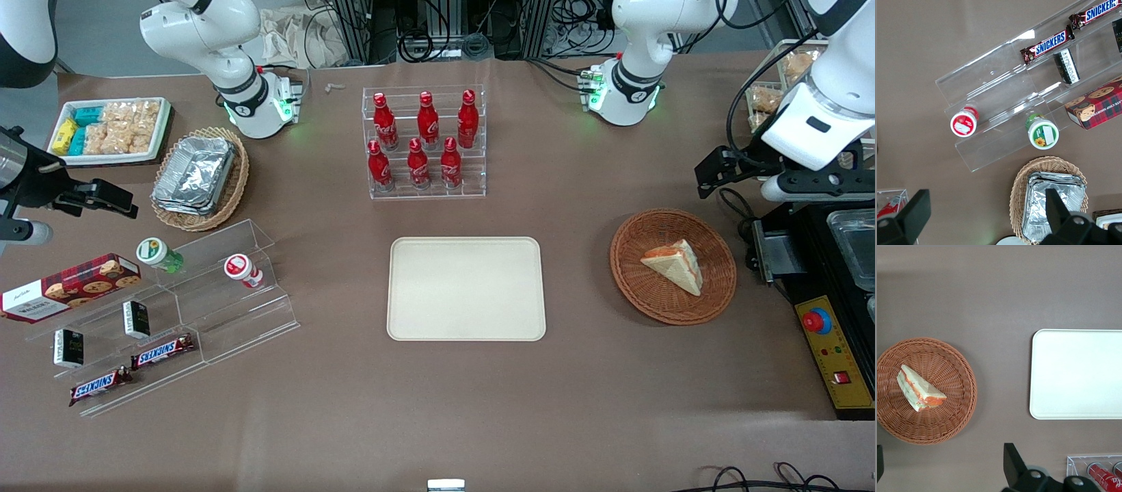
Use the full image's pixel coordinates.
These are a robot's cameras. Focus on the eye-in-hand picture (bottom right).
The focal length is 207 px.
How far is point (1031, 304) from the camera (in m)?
0.58
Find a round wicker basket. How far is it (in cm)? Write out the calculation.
Position in the image: (889, 406)
Endpoints: (922, 337), (922, 444)
Size in the image = 444 - 337 = 107 px
True size: about 29.1 cm
Distance = focal length * true size / size in the image = 207 * 29.1 / 107 = 56.3 cm
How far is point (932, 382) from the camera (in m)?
0.59
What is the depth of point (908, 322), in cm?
58.4
